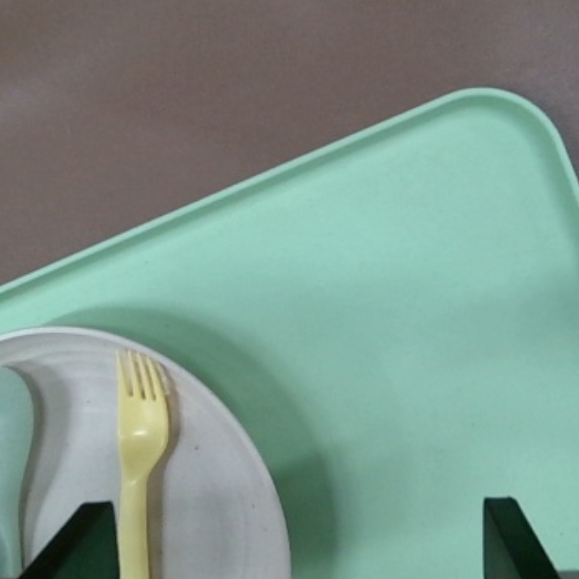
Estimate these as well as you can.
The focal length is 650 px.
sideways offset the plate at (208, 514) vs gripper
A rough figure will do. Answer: 0.05 meters to the left.
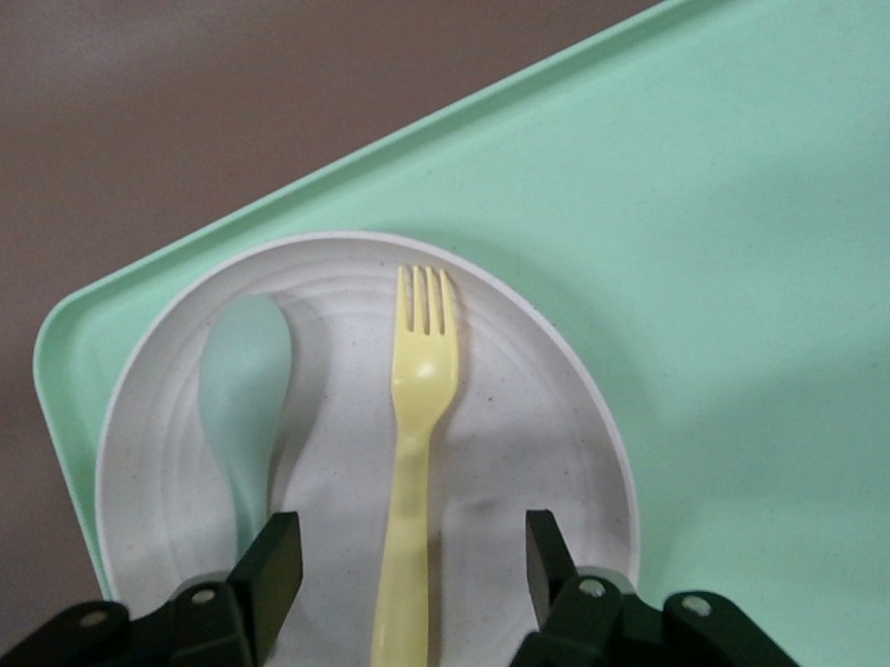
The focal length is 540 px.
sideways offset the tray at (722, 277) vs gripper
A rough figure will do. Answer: 0.10 meters to the right.
